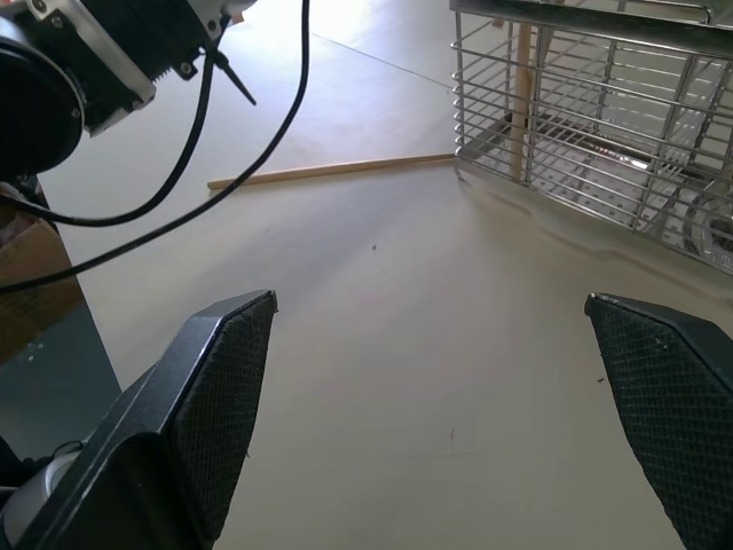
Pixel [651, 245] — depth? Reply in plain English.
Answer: The camera is 28cm from pixel [651, 245].
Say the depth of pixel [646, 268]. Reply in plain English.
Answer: 28cm, roughly.
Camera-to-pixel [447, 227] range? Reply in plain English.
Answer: Close to 33cm.
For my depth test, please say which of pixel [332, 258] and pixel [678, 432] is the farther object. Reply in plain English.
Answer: pixel [332, 258]
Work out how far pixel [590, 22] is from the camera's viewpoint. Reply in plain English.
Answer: Estimated at 21cm.
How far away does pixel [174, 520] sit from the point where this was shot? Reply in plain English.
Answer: 6cm or so.
